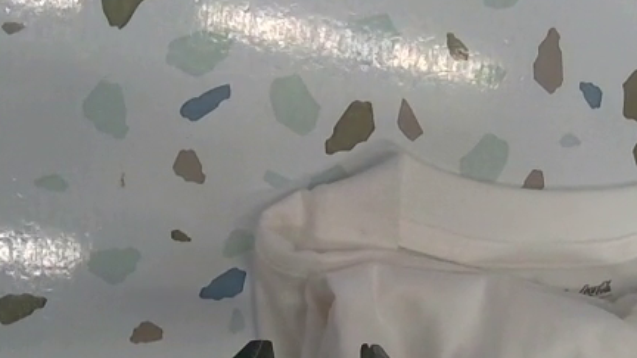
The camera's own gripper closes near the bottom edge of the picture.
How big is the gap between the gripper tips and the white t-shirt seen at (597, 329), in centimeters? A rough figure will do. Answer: 10 centimeters
